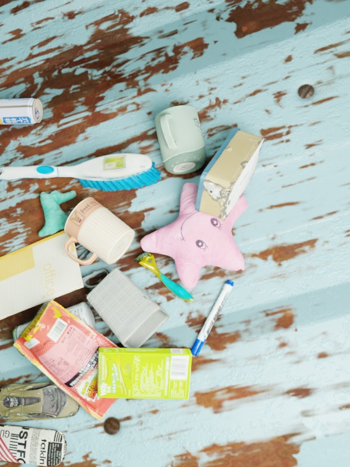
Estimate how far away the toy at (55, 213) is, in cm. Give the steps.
Edge pixels: (53, 190), (52, 234)
Physical span ≈ 8.7 cm
Apparent span = sqrt((53 - 52)^2 + (234 - 190)^2) = 44 px
Focal length ≈ 590 px
Distance = focal length * physical span / apparent span = 590 * 8.7 / 44 = 116.7 cm
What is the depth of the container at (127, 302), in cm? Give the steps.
Edge pixels: (99, 282), (151, 336)
Physical span ≈ 13.2 cm
Apparent span = sqrt((151 - 99)^2 + (336 - 282)^2) = 75 px
Distance = focal length * physical span / apparent span = 590 * 13.2 / 75 = 103.8 cm
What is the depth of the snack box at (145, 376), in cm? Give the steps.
Edge pixels: (97, 373), (191, 375)
Physical span ≈ 15.8 cm
Apparent span = sqrt((191 - 97)^2 + (375 - 373)^2) = 94 px
Distance = focal length * physical span / apparent span = 590 * 15.8 / 94 = 99.2 cm
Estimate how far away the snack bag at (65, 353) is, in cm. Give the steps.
Edge pixels: (25, 327), (116, 399)
Physical span ≈ 20.2 cm
Apparent span = sqrt((116 - 25)^2 + (399 - 327)^2) = 116 px
Distance = focal length * physical span / apparent span = 590 * 20.2 / 116 = 102.7 cm
